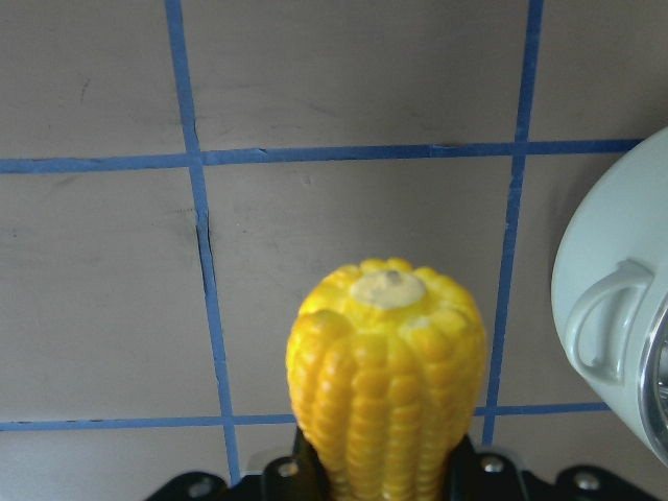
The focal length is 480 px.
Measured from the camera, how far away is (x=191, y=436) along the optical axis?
447mm

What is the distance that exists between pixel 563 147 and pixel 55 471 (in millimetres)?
532

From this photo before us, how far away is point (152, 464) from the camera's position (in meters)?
0.458

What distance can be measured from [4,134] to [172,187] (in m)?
0.123

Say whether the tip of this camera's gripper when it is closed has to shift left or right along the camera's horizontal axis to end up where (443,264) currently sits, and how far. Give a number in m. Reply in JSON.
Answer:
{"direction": "right", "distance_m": 0.072}

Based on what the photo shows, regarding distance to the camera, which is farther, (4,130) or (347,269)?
(4,130)

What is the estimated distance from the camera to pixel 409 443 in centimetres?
11.0

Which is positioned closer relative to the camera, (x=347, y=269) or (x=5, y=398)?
(x=347, y=269)

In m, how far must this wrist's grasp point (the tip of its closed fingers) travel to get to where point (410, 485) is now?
0.040

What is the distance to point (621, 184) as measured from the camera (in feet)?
1.039

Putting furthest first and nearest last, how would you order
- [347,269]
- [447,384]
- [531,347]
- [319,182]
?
1. [531,347]
2. [319,182]
3. [347,269]
4. [447,384]

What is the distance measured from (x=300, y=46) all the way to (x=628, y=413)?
1.037ft

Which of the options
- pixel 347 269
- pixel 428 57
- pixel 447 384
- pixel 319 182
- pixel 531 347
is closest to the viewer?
pixel 447 384

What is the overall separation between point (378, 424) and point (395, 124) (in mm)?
277

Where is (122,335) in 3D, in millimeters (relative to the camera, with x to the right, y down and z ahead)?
(-182, 72, 407)

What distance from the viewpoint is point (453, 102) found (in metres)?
0.345

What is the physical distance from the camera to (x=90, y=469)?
458mm

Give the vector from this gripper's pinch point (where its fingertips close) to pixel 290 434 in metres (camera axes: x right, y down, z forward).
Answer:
(-0.056, 0.113, 0.288)

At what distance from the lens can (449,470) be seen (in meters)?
0.121

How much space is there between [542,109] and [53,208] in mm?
370

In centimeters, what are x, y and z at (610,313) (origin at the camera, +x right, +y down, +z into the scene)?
(16.0, 3.8, 28.5)

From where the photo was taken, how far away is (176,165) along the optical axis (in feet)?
1.170

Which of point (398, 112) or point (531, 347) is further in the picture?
point (531, 347)

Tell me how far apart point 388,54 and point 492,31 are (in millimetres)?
72

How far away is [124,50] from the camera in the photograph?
0.328 meters

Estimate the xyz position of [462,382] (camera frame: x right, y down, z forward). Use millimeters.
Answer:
(28, 30, 109)

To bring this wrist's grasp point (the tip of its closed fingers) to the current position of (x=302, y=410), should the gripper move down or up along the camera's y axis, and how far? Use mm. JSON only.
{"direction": "up", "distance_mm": 19}
